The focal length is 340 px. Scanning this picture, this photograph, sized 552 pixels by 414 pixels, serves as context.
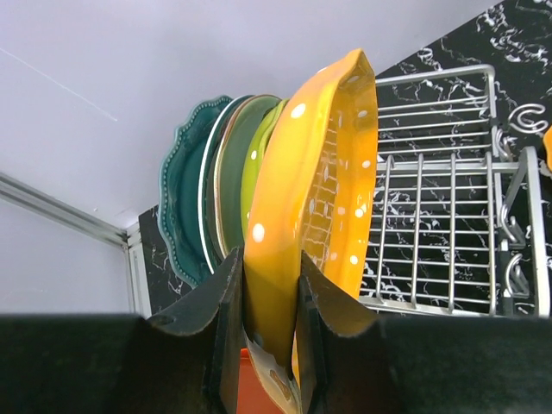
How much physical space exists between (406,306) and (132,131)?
1.762 feet

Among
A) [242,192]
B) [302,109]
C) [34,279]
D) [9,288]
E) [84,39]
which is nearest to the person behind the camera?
[302,109]

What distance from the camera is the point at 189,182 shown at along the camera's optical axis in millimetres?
297

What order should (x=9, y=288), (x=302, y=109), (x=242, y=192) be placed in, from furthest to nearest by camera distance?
(x=9, y=288)
(x=242, y=192)
(x=302, y=109)

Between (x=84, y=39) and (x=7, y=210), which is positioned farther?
(x=7, y=210)

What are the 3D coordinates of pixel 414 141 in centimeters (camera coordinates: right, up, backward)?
(24.7, 12.5, -60.3)

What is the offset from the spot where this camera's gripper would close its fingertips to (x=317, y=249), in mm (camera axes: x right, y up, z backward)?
(27, -5, -62)

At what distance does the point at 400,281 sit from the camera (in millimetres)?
512

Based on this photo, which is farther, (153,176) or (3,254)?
(153,176)

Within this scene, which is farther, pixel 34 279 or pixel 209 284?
pixel 34 279

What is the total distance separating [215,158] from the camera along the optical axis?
0.817ft

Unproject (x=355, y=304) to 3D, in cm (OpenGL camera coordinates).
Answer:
(1.9, -2.3, -8.2)

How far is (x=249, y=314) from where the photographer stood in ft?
0.40

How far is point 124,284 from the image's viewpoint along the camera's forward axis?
0.75m

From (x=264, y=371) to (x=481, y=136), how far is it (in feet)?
1.91

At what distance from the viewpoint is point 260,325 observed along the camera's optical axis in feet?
0.40

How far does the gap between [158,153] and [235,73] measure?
0.724ft

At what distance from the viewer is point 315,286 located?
0.10 meters

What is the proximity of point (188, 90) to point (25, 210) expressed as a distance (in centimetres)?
37.6

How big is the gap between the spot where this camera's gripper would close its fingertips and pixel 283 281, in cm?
3.2

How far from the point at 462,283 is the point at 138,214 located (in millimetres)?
680

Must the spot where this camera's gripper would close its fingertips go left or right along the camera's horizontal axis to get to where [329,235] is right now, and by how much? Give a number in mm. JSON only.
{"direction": "right", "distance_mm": 38}

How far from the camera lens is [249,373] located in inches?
20.23

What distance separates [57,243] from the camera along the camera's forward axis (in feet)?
2.11

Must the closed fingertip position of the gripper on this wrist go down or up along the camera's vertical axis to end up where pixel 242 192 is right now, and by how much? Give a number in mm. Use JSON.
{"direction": "up", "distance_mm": 32}

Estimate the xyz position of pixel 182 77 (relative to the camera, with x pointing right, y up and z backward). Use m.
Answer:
(-0.159, 0.223, -0.561)

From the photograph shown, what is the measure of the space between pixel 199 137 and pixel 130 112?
13.74 inches
